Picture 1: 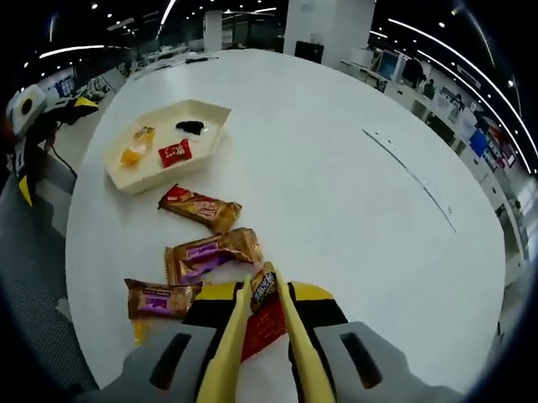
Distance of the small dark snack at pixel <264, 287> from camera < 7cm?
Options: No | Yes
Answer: No
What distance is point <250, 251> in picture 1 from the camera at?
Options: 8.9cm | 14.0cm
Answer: 14.0cm
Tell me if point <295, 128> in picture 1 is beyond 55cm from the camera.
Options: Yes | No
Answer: No
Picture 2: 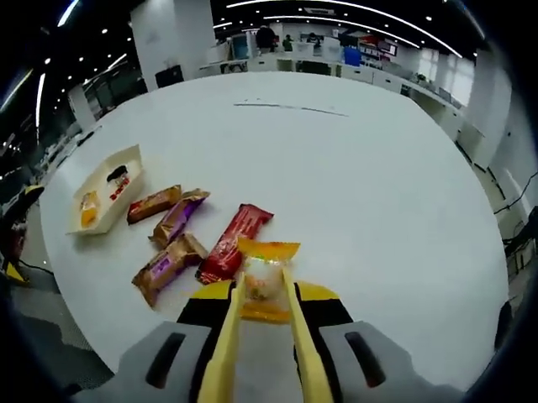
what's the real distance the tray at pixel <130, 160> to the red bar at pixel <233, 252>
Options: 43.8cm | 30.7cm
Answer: 30.7cm
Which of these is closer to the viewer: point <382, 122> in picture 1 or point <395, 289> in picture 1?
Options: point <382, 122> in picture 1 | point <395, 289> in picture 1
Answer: point <395, 289> in picture 1
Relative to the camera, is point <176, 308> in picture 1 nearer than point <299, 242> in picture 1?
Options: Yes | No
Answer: Yes
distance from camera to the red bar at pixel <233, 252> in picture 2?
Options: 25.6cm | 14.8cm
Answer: 14.8cm
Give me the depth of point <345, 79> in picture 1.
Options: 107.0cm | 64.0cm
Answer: 64.0cm
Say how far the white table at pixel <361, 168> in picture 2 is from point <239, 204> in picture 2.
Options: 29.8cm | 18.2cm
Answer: 18.2cm
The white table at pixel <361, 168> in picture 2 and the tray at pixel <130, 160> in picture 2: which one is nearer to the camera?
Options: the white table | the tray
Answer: the white table
